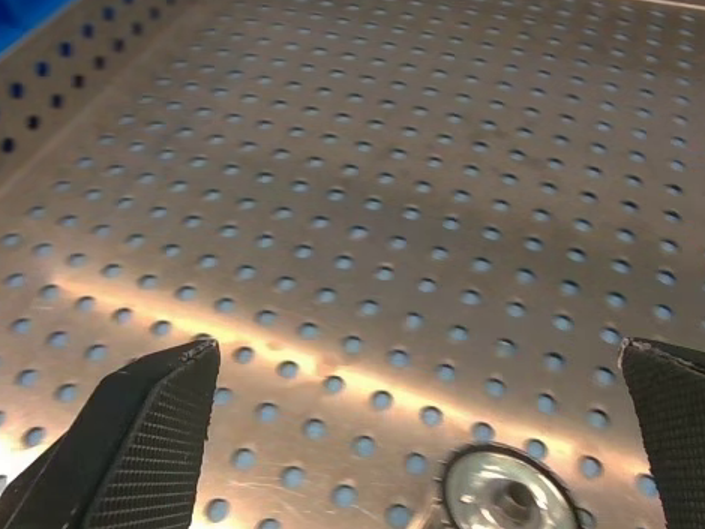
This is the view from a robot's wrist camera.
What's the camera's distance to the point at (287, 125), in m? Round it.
0.32 m or so.
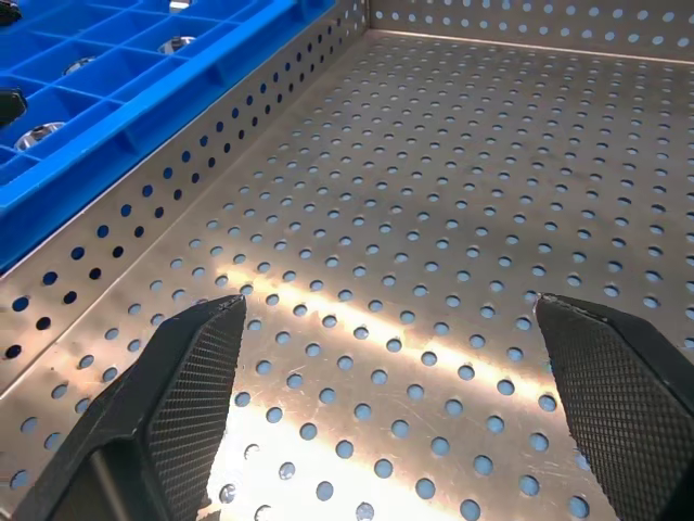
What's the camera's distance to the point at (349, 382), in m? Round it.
0.21 m or so.
